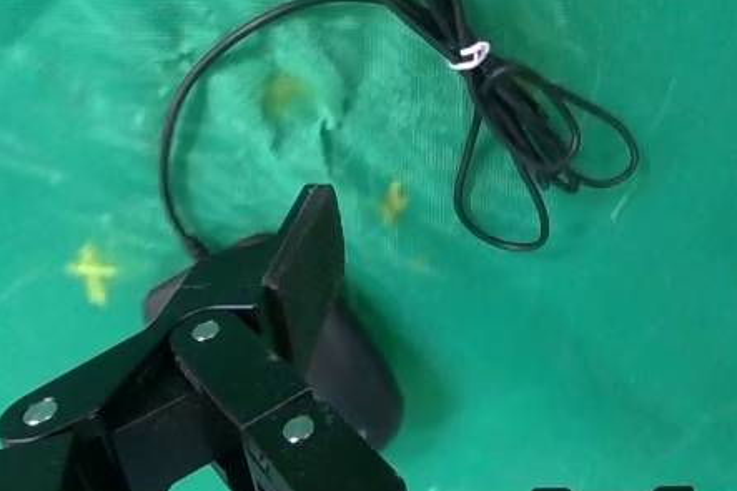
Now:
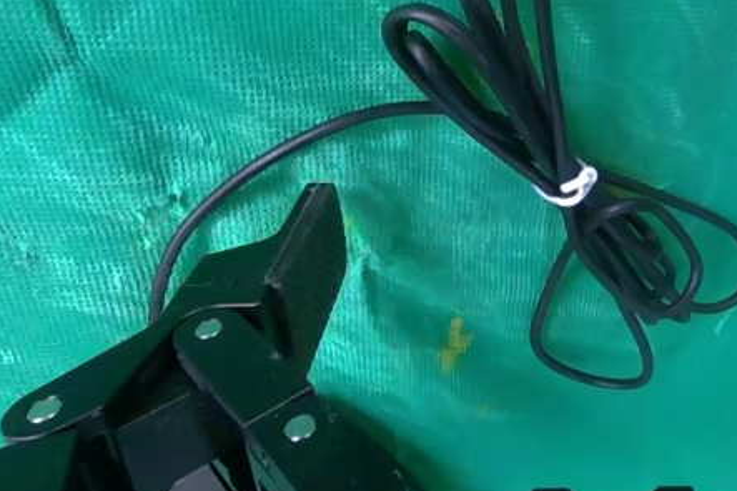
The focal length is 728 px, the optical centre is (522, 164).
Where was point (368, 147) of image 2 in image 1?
[325, 26]
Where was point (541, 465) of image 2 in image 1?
[470, 325]
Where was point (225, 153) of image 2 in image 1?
[221, 23]
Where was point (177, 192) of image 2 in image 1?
[185, 51]
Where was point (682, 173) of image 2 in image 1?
[570, 71]
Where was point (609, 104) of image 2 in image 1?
[507, 7]
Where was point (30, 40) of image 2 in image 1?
out of view
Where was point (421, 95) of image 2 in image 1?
out of view
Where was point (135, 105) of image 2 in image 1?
out of view
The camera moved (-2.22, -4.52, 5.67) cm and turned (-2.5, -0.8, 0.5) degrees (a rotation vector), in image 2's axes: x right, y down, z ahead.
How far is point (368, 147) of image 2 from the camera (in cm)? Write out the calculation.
In image 1: (325, 26)
Lens distortion: small
With the camera's turn undone = (325, 26) rotated by (2.5, 0.8, -0.5) degrees = (333, -5)
Disparity in y = -5 - 147 = -152 px
Pixels from centre = -5 - 164 = -169 px
Depth = (focal length * move down - pixels from centre * move ahead) / disparity = (728 * (-4.52) - (-169) * 5.67) / (-152) = (-3290.56 - (-958.23)) / (-152) = -2332.33 / (-152) = 15.3 cm
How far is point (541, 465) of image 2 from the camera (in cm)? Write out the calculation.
In image 1: (470, 325)
Lens distortion: small
With the camera's turn undone = (470, 325) rotated by (2.5, 0.8, -0.5) degrees = (482, 292)
Disparity in y = 292 - 465 = -173 px
Pixels from centre = 292 - 164 = 128 px
Depth = (focal length * move down - pixels from centre * move ahead) / disparity = (728 * (-4.52) - 128 * 5.67) / (-173) = (-3290.56 - 725.76) / (-173) = -4016.32 / (-173) = 23.2 cm
